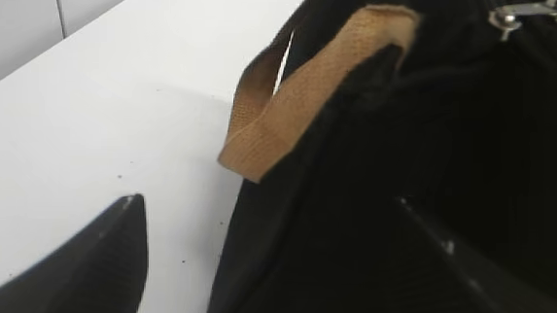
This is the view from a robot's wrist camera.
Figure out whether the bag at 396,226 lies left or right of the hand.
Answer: Pretty sure it's right.
